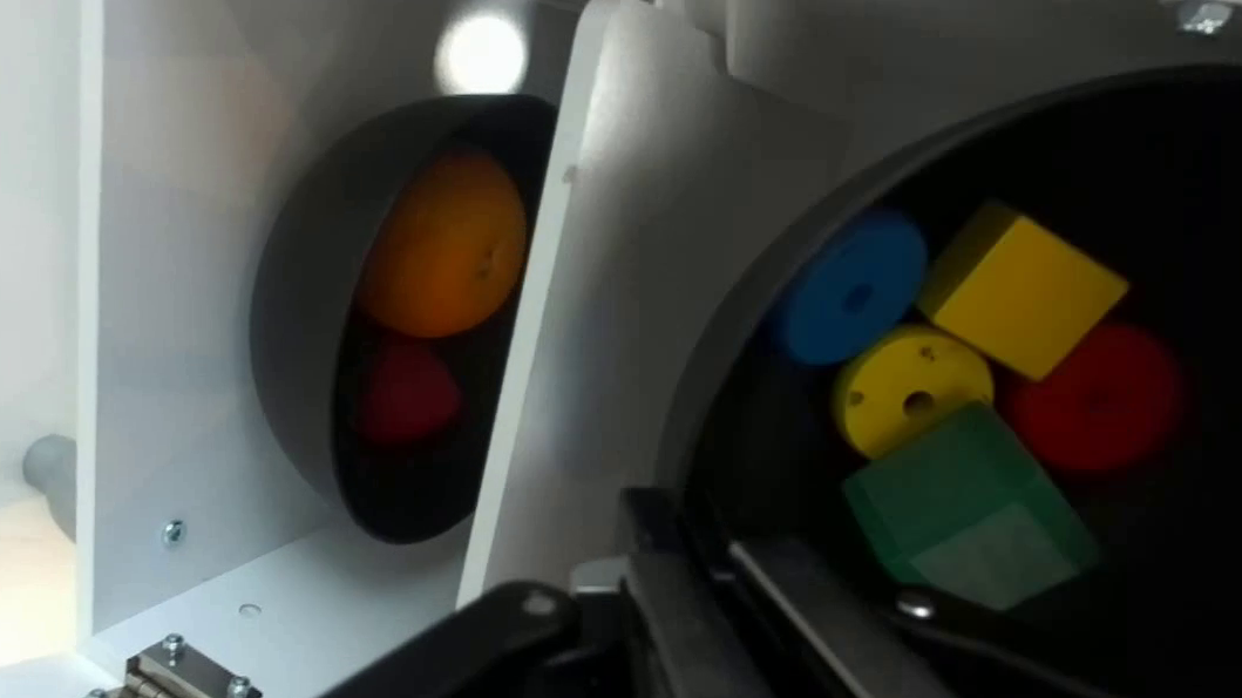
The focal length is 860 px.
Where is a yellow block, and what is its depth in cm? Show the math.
Position in the image: (1016, 291)
Edge pixels: (946, 248), (1083, 335)
Apparent size = √((1083 - 946)² + (335 - 248)²) = 162 px
Real size ≈ 3.5 cm
Distance from the camera = focal length × real size / apparent size = 860 × 3.5 / 162 = 18.6 cm
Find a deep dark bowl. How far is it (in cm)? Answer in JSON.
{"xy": [400, 485], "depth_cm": 33.6}
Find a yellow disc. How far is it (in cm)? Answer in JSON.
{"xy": [916, 377], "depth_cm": 19.1}
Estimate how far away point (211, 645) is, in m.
0.299
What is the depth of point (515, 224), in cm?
32.3
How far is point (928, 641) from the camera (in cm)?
11.4
